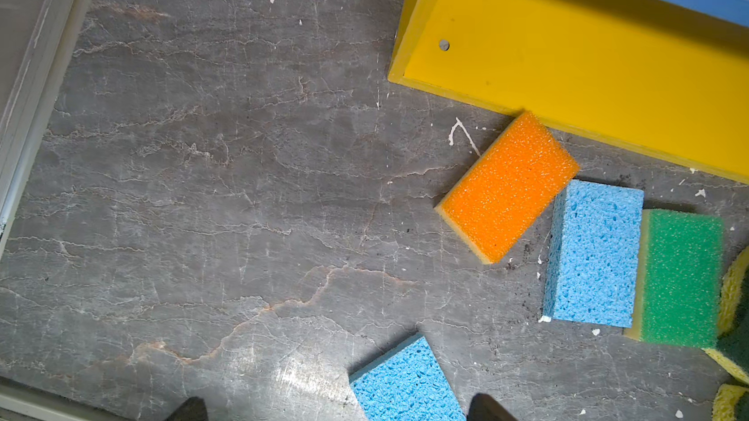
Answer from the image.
Horizontal move in the image needed to bring the orange scrub-topped sponge at pixel (x=523, y=171) to the stray light blue sponge at pixel (x=400, y=387): left.
Considering only the image's vertical axis, the way the orange scrub-topped sponge at pixel (x=523, y=171) lies from the stray light blue sponge at pixel (x=400, y=387) is up.
